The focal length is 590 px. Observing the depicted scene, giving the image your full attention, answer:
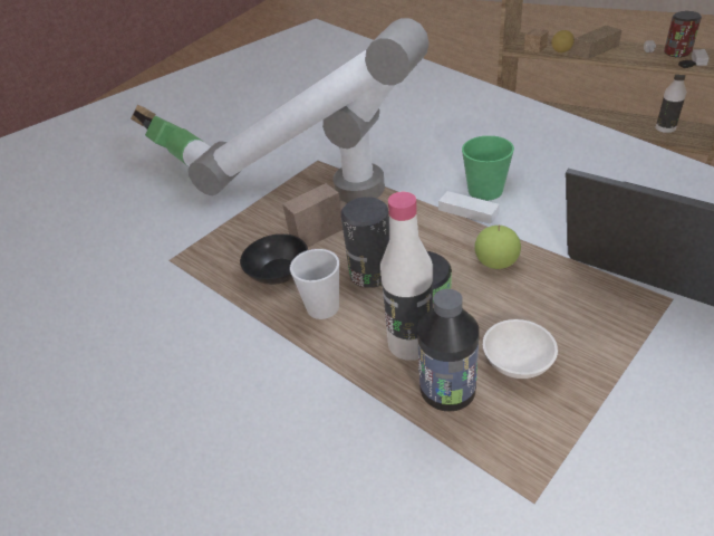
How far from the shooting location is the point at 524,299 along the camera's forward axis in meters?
0.817

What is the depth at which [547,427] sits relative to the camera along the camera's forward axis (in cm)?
66.9

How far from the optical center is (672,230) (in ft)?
2.275

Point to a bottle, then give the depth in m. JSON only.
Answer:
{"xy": [447, 353], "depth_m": 0.626}

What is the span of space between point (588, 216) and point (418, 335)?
0.943ft

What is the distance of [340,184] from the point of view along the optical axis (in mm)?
1013

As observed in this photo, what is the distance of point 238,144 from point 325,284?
1.131 ft

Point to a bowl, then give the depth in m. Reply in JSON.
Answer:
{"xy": [271, 258], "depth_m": 0.929}

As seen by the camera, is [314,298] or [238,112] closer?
[314,298]

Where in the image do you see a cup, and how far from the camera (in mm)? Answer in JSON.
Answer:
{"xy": [321, 290], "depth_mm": 782}

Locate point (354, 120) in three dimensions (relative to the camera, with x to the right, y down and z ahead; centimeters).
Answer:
(-0.5, -23.0, 91.3)

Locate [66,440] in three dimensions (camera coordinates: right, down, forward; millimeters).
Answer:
(-363, 215, 717)

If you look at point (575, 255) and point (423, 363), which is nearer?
point (423, 363)

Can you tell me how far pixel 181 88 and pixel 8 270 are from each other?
2.276ft

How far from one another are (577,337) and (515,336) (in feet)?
0.257

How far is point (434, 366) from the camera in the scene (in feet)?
2.127

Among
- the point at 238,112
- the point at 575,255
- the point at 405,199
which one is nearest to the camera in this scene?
the point at 405,199

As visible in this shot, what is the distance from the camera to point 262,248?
927mm

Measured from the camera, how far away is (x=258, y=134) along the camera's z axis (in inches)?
37.62

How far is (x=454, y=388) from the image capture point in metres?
0.666
